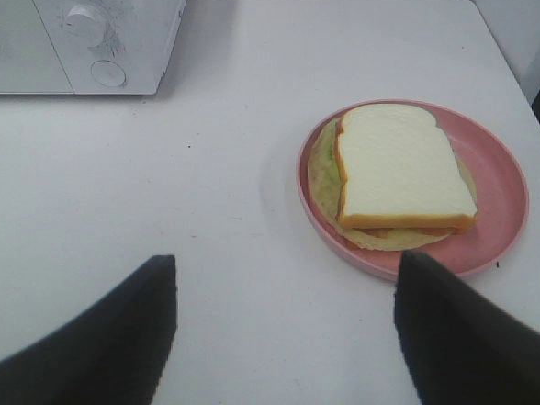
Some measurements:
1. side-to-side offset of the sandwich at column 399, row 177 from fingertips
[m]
Something like 0.104 meters to the right.
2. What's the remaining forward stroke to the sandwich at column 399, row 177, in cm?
Still 26.2 centimeters.
